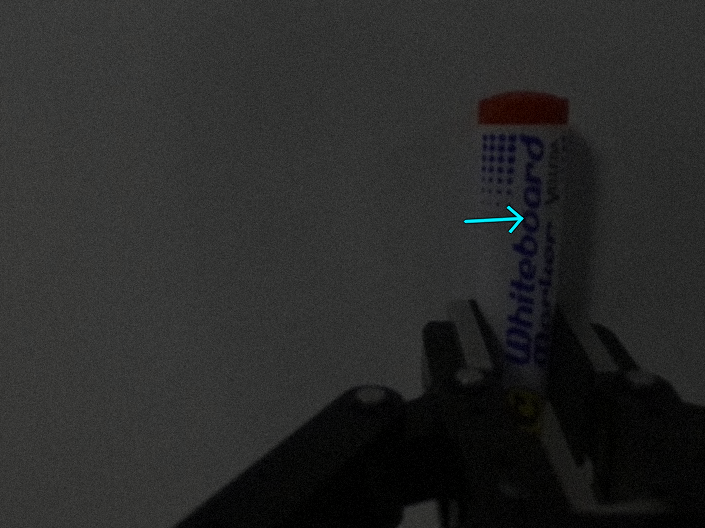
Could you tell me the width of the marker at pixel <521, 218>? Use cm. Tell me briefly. The width across the marker at pixel <521, 218> works out to 1.8 cm.
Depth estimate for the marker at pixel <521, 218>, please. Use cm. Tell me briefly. Relative to the camera, the marker at pixel <521, 218> sits at a depth of 15.7 cm.
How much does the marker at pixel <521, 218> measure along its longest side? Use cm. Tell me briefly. Lengthwise, the marker at pixel <521, 218> comes in at around 6.5 cm.
